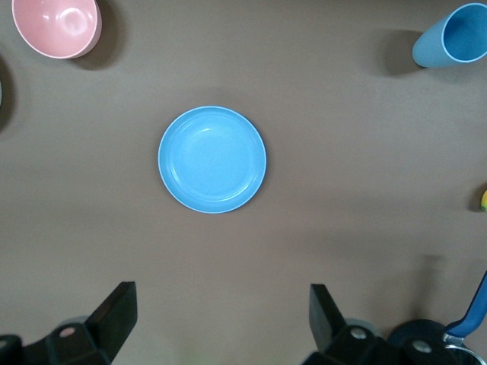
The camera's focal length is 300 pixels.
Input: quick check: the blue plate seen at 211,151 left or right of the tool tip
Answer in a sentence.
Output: Pretty sure it's left.
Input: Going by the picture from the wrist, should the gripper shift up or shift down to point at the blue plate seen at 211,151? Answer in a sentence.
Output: Go up to aim at the blue plate seen at 211,151.
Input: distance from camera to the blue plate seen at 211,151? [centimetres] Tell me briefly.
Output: About 55.4 cm from the camera.
